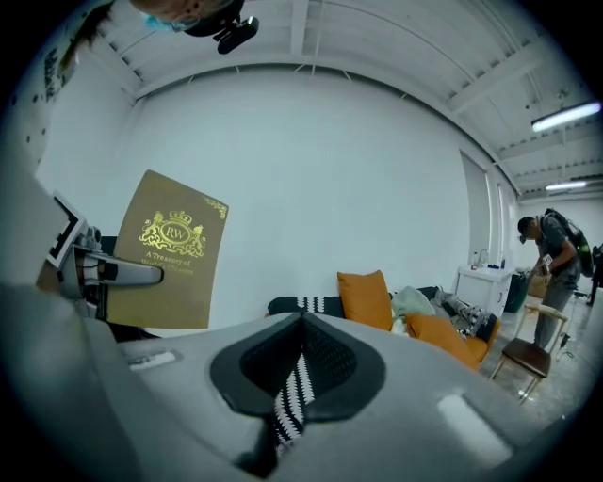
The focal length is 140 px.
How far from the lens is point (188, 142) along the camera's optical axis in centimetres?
83.0

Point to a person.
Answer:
(551, 263)

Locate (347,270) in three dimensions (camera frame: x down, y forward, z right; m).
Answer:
(0.201, 0.960, 0.304)

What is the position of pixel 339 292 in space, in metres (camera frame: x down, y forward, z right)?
(0.354, 0.953, 0.253)

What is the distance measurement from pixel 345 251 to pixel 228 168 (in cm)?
100.9

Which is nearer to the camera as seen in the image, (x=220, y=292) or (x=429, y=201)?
(x=220, y=292)

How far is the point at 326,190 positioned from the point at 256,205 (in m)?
0.483

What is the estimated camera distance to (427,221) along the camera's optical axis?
102.9 centimetres

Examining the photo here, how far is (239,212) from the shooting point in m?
0.891

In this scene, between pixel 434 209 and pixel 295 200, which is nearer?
pixel 295 200

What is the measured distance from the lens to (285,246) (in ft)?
3.020

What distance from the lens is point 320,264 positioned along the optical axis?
94.2 centimetres

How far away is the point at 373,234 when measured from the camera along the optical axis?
3.204ft

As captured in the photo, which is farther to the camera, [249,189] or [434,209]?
[434,209]

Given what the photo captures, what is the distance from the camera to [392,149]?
99.6 cm

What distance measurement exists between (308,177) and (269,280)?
29.30 inches

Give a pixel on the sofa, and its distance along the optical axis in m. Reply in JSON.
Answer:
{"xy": [293, 305], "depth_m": 0.864}

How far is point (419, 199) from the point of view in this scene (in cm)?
101.9

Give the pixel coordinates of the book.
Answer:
[170, 254]

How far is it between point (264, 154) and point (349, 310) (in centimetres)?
115.3
